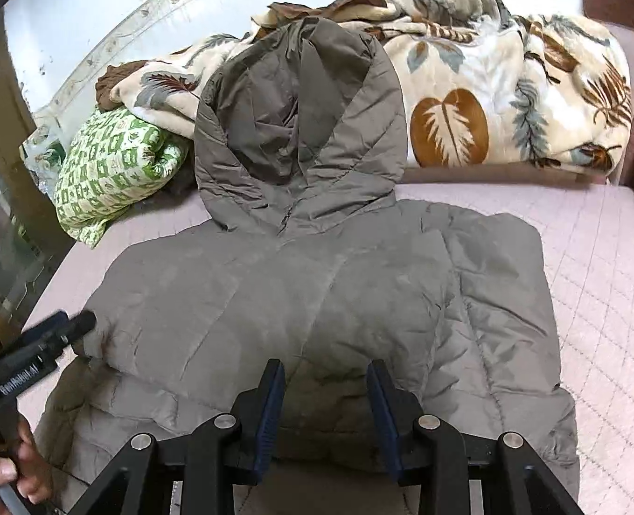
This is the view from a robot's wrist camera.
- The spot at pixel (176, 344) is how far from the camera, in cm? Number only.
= 18.2
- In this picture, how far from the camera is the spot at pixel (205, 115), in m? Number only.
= 0.311
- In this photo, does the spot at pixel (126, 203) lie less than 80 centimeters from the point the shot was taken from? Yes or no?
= yes
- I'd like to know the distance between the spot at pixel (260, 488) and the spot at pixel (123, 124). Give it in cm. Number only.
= 57.3
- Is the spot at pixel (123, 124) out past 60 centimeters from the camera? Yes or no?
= no
